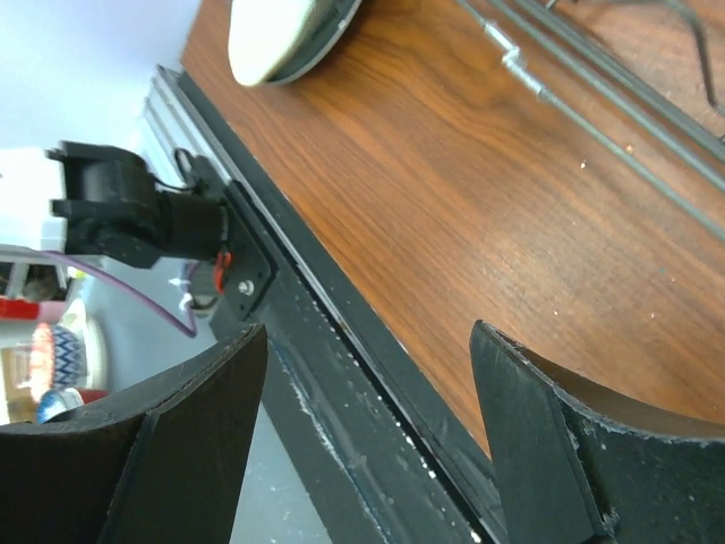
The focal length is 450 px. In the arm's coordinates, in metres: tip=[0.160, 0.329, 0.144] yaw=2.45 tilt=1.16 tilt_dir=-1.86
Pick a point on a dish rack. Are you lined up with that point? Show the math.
Dish rack: at (552, 28)
Going straight down, the gripper lands at: (526, 335)
Error right in the picture ≈ 0.027 m
Error up in the picture ≈ 0.166 m
Picture right, in the arm's axes = (cos(yaw), sin(yaw)) = (cos(2.45), sin(2.45)) = (-0.770, 0.638)
Picture up, in the arm's axes = (-sin(yaw), cos(yaw)) = (-0.638, -0.770)
Move = error right · picture right + error up · picture up = 0.027 · (-0.770, 0.638) + 0.166 · (-0.638, -0.770) = (-0.127, -0.111) m
Target = tip + move = (0.160, 0.329) + (-0.127, -0.111) = (0.033, 0.218) m
Distance to move = √((-0.127)² + (-0.111)²) = 0.169 m
Lined up (within 0.02 m)? 0.169 ≥ 0.02, so no
